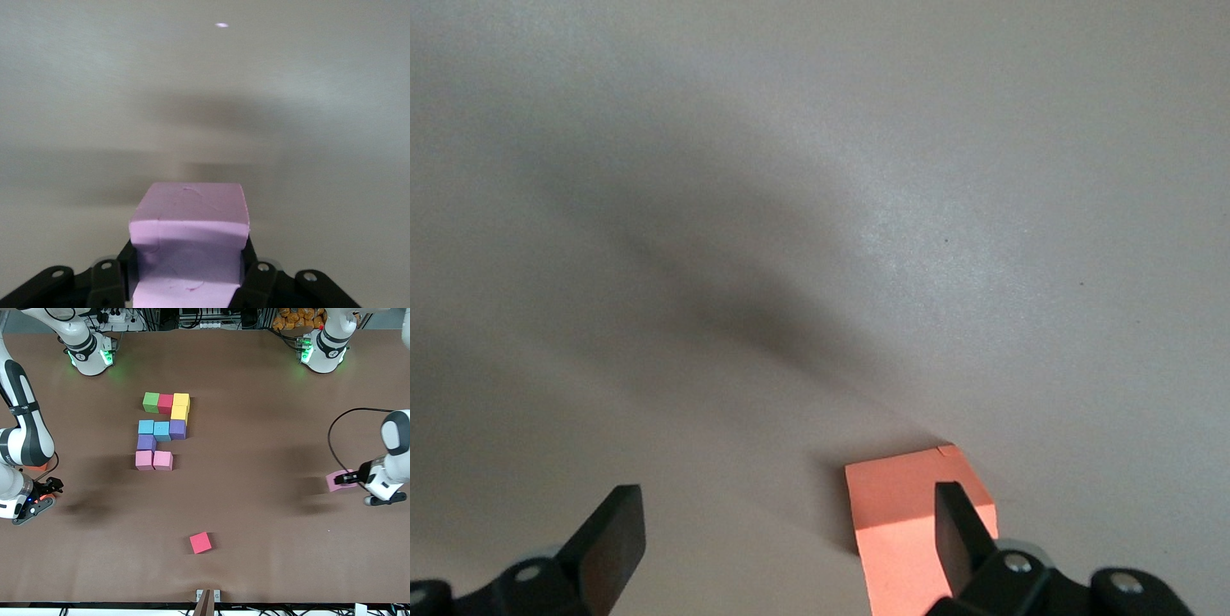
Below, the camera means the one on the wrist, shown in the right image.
the point at x=796, y=374 compared to the orange cube at x=915, y=526, nearer	The orange cube at x=915, y=526
the point at x=845, y=168 camera depth	0.241 metres
the point at x=1051, y=201 distance to camera	0.246 metres
deeper of the point at x=1097, y=556 and the point at x=1078, y=166	The point at x=1097, y=556
the point at x=910, y=267 z distance from camera	0.251 metres
the point at x=586, y=371 camera range	0.258 metres
